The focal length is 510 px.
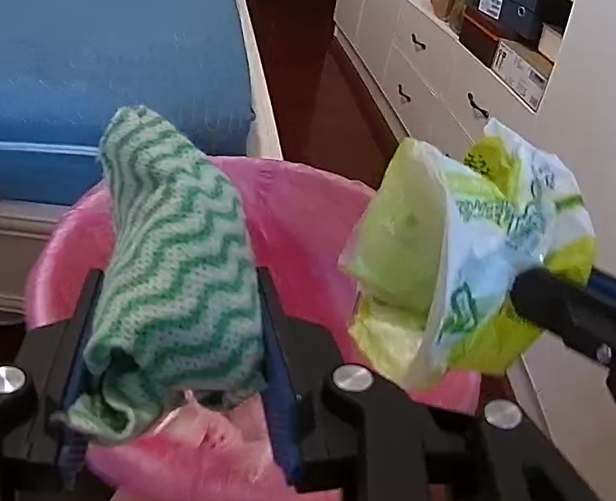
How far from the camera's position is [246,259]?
10.5cm

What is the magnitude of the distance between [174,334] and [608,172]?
3.262 feet

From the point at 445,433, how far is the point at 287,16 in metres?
3.213

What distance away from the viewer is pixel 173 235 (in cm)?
9.7

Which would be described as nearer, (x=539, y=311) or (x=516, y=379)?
(x=539, y=311)

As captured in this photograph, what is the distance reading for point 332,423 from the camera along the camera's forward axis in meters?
0.080

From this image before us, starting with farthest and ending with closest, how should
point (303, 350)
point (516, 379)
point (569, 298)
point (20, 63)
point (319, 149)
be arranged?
point (319, 149) > point (516, 379) > point (20, 63) > point (569, 298) > point (303, 350)

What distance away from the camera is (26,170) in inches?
24.45

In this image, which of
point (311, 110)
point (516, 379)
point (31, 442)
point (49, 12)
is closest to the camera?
point (31, 442)

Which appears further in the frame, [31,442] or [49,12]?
[49,12]

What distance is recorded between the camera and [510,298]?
152 mm

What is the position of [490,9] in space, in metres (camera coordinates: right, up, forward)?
(0.547, 0.629, 1.245)

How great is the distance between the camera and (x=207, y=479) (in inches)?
6.51

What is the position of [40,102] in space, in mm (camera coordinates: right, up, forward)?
(-354, 194, 589)

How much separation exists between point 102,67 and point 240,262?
715 mm

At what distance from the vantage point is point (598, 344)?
12.8cm

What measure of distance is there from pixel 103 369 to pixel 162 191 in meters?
0.039

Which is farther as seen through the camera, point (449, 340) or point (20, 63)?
point (20, 63)

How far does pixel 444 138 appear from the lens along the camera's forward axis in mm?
1519

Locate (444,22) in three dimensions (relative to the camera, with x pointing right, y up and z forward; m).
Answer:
(0.494, 0.728, 1.549)

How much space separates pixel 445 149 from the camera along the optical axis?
150.9 cm

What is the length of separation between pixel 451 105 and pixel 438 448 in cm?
152.7

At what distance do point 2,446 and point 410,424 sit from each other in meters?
0.063
